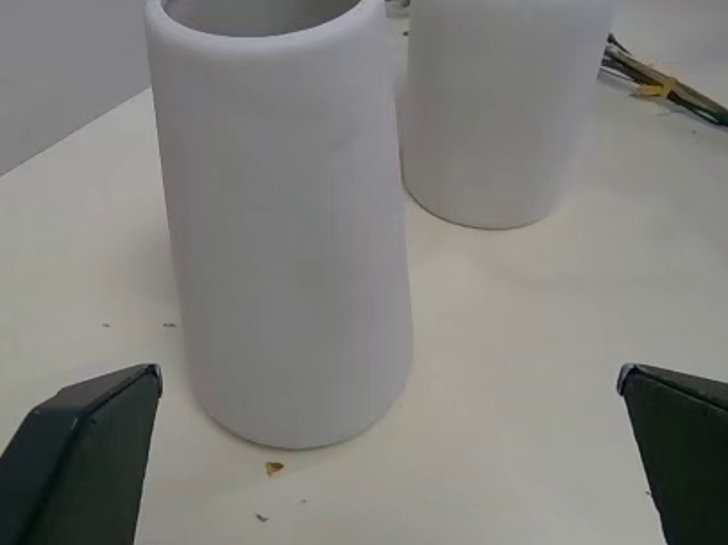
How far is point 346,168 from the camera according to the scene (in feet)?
0.583

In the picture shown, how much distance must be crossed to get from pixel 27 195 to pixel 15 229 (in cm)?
2.8

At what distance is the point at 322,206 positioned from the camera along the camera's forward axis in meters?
0.178

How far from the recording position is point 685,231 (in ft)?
1.036

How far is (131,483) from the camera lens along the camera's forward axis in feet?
0.280

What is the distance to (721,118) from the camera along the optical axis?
1.208 feet

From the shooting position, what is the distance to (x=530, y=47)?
0.260 meters

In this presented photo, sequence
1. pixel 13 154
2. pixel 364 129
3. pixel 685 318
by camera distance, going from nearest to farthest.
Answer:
pixel 364 129
pixel 685 318
pixel 13 154

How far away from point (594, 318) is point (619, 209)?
2.77 inches

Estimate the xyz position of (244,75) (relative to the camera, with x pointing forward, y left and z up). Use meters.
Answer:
(0.153, 0.026, 0.042)

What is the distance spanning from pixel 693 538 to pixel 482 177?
22.4 centimetres

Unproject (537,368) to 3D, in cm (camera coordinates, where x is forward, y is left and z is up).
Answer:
(26.1, -6.3, -3.6)

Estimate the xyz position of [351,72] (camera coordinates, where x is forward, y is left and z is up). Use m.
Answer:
(0.165, 0.003, 0.045)

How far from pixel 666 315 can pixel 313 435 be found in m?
0.149

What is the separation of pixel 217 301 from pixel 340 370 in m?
0.045

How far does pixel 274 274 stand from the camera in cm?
18.4

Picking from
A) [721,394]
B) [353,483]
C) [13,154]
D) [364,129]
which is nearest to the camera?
[721,394]

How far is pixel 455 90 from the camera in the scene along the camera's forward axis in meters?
0.277

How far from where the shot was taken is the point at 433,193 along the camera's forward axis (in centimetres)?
31.6

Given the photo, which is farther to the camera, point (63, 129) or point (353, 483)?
point (63, 129)

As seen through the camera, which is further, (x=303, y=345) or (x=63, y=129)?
(x=63, y=129)

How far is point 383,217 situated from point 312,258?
2.7 centimetres
